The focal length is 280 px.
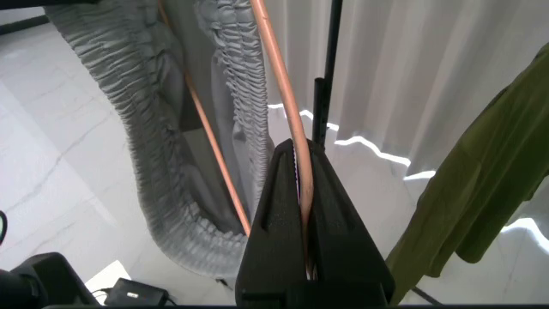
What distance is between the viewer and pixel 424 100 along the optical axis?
3.935 feet

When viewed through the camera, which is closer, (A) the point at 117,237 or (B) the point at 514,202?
(B) the point at 514,202

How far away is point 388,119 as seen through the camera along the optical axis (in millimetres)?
1380

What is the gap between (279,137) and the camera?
1654 millimetres

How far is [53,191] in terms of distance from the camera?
1.37 meters

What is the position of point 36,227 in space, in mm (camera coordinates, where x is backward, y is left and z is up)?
(-1232, 1071, -333)

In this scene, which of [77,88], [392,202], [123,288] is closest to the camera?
[123,288]

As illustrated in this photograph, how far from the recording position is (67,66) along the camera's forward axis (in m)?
2.22

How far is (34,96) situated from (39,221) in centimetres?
118.1

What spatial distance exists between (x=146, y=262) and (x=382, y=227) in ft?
3.31

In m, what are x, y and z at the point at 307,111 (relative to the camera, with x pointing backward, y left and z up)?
(-1.745, -0.222, 0.270)

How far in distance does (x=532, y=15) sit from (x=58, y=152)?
2162 mm

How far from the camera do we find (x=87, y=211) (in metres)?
1.29

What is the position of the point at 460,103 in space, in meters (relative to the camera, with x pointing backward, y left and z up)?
(-1.084, -0.748, 0.201)

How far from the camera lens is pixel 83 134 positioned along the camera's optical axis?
165.3 cm

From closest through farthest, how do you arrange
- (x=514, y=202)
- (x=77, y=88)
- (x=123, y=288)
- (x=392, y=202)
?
1. (x=514, y=202)
2. (x=123, y=288)
3. (x=392, y=202)
4. (x=77, y=88)

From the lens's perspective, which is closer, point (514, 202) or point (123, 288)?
point (514, 202)

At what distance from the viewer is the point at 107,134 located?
1.65 metres

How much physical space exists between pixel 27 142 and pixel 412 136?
215.2cm

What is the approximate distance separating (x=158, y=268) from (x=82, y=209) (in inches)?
20.55

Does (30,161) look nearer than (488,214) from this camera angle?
No

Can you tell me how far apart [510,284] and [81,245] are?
5.681 feet

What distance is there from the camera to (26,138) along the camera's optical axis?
164.0cm
